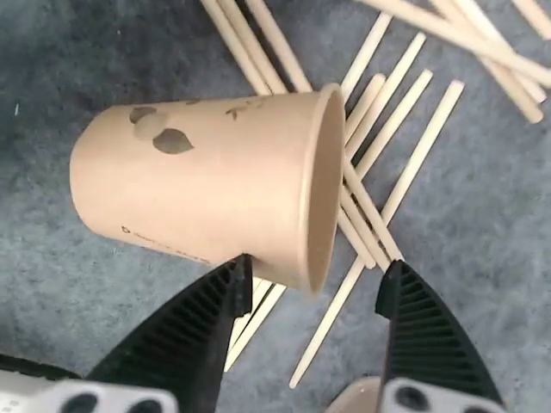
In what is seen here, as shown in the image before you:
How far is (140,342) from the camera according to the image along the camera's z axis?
0.288ft

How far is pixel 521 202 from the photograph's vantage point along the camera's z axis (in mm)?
193

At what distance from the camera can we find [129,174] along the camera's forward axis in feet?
0.430

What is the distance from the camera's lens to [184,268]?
20.8 cm

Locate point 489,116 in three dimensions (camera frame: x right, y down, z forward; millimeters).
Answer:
(92, -41, 175)

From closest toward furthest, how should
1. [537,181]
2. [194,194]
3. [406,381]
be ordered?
[406,381] → [194,194] → [537,181]

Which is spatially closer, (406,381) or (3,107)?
(406,381)

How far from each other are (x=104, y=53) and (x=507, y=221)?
204 mm

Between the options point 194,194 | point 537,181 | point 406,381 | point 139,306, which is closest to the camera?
point 406,381

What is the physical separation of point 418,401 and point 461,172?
138mm

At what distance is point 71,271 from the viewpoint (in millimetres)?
209

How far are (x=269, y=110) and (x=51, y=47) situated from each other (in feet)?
0.352

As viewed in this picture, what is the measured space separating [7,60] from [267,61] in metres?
0.110

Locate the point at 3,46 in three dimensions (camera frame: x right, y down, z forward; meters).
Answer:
(-0.117, -0.067, 0.161)

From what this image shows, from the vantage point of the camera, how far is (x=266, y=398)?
251 millimetres

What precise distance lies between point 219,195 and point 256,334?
0.442ft

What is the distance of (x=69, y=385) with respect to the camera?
72 millimetres

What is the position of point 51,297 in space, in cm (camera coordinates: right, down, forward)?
(-12.9, 5.0, 21.6)

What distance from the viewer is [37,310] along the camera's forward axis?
22.0 centimetres

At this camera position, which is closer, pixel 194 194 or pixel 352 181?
pixel 194 194

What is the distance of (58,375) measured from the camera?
23.7 cm

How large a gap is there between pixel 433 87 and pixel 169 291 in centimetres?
16.8
